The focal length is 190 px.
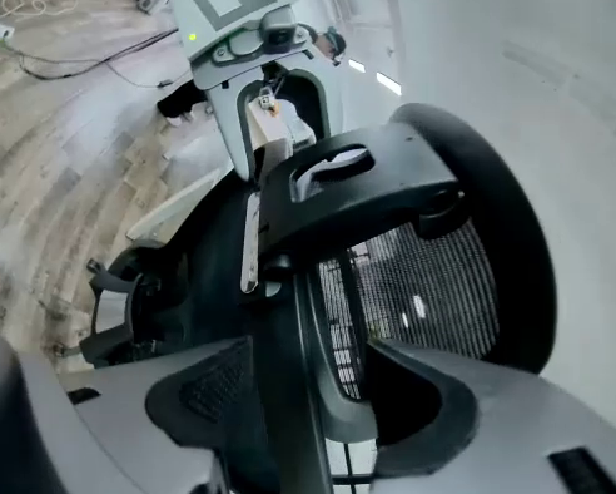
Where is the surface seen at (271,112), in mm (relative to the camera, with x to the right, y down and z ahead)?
(-374, -1396, 1688)

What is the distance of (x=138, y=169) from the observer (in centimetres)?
106.9

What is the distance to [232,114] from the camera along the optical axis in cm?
15.1

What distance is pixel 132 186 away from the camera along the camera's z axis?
1011mm

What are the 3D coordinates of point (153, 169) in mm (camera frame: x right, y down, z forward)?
(-1252, -624, 1203)

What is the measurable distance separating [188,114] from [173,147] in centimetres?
63.2

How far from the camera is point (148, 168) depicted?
3.802 feet

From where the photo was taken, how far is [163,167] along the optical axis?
4.261 ft

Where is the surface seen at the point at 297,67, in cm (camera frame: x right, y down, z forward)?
(-0.9, -17.4, 14.1)

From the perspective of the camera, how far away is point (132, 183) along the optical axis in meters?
1.01

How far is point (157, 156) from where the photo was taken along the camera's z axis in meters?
1.25

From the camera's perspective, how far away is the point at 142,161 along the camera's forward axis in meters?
1.10

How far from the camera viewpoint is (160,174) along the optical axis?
49.95 inches
